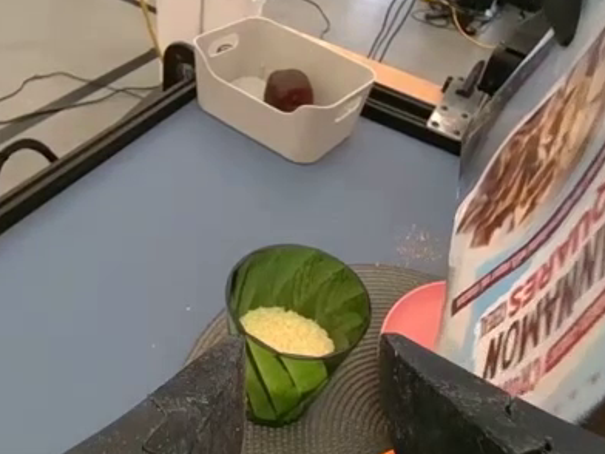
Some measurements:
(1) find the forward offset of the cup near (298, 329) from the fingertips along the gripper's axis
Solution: about 22.3 cm
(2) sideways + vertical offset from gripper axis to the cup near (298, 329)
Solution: right: 0.6 cm, down: 10.4 cm
